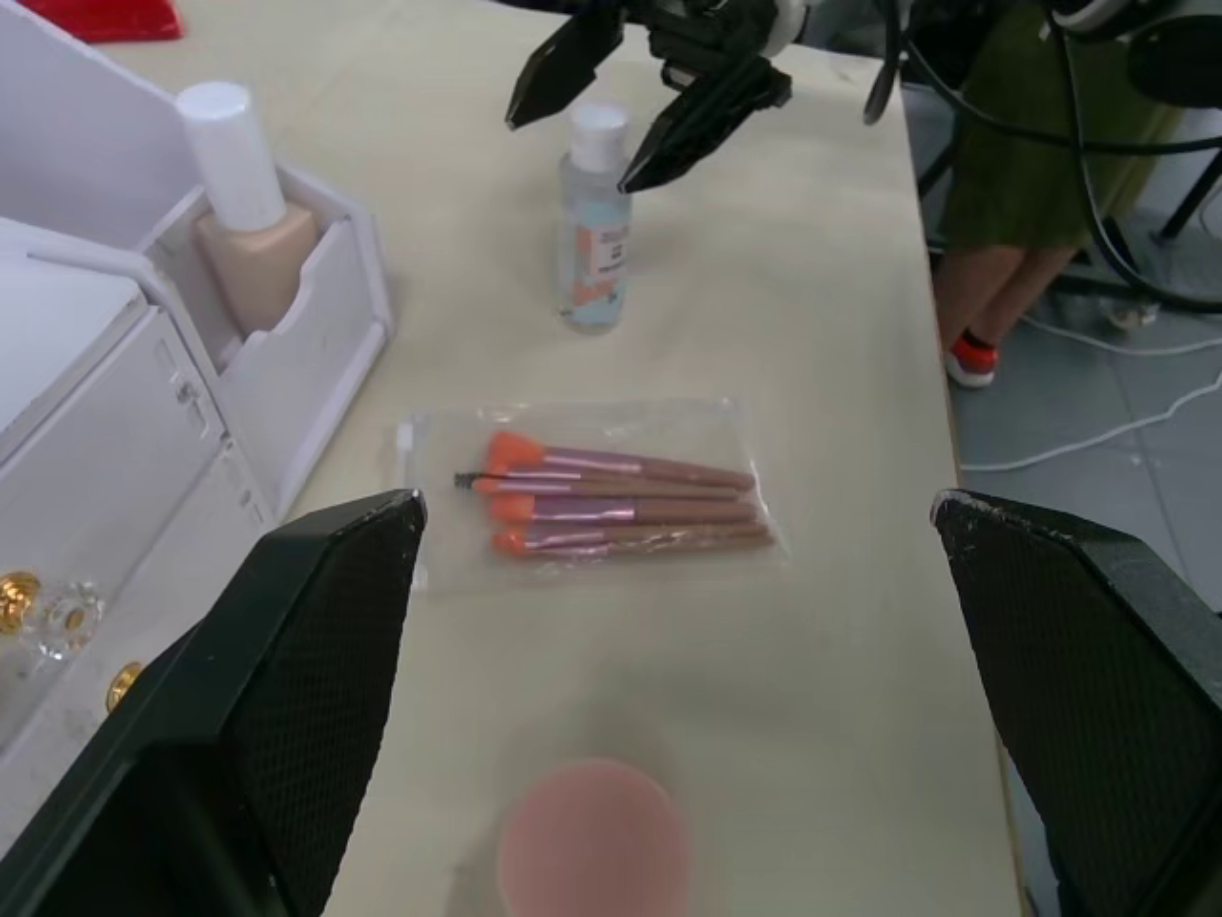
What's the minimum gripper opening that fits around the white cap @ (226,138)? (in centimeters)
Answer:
2 centimeters
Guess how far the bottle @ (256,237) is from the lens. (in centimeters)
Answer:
26 centimeters
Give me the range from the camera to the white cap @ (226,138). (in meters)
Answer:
0.25 meters
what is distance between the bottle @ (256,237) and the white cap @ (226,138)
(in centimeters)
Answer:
3 centimeters
